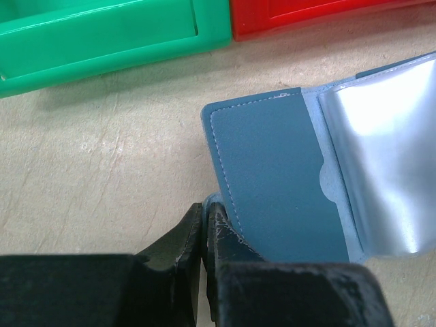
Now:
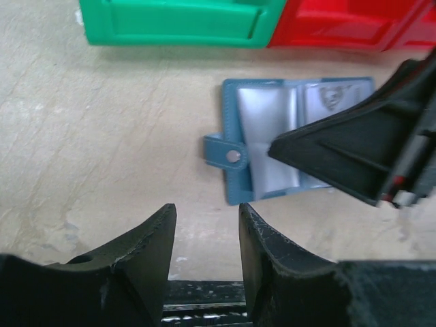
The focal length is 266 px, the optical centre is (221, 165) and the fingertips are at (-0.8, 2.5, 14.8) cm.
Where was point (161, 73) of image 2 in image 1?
[109, 111]
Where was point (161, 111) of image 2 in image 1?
[116, 160]
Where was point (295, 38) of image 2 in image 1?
[276, 13]
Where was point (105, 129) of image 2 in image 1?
[51, 192]
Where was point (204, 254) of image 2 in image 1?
out of view
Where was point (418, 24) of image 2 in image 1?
out of view
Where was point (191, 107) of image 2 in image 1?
[155, 148]
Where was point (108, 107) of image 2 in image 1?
[51, 165]
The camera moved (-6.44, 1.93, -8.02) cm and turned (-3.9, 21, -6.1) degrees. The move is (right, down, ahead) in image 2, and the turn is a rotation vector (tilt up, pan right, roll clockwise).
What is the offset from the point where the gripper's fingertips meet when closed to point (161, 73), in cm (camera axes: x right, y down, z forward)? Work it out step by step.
Match in image 1: (109, 111)
Lens distortion: small
Corrected for the turn = (109, 111) rotated by (3.9, -21, 6.1) degrees = (-28, 53)
Parallax in x = -28 - 161 = -189 px
Pixels from centre = -28 - 221 = -249 px
Depth = (focal length × move right - pixels from centre × move ahead) / parallax = (266 × (-6.44) - (-249) × (-8.02)) / (-189) = (-1713.04 - 1996.98) / (-189) = -3710.02 / (-189) = 19.6 cm
Right of the camera = (x - centre x) × depth / focal length = (161 - 221) × 19.6 / 266 = -4.4 cm
Down from the camera = (y - centre y) × depth / focal length = (73 - 165) × 19.6 / 266 = -6.8 cm
From the fingertips = (right, down, depth) - fingertips = (-4.4, -6.8, 19.6) - (-0.8, 2.5, 14.8) = (-3.6, -9.3, 4.8) cm
Would closing now pinch that exact spot? no
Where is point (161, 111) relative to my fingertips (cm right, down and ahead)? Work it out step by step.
Match in image 1: (116, 160)
Lens distortion: small
Corrected for the turn = (116, 160) rotated by (3.9, -21, 6.1) degrees = (-21, 118)
Parallax in x = -21 - 161 = -182 px
Pixels from centre = -21 - 221 = -242 px
Depth = (focal length × move right - pixels from centre × move ahead) / parallax = (266 × (-6.44) - (-242) × (-8.02)) / (-182) = (-1713.04 - 1940.84) / (-182) = -3653.88 / (-182) = 20.1 cm
Right of the camera = (x - centre x) × depth / focal length = (161 - 221) × 20.1 / 266 = -4.5 cm
Down from the camera = (y - centre y) × depth / focal length = (111 - 165) × 20.1 / 266 = -4.1 cm
From the fingertips = (right, down, depth) - fingertips = (-4.5, -4.1, 20.1) - (-0.8, 2.5, 14.8) = (-3.7, -6.6, 5.3) cm
Would closing now pinch that exact spot? no
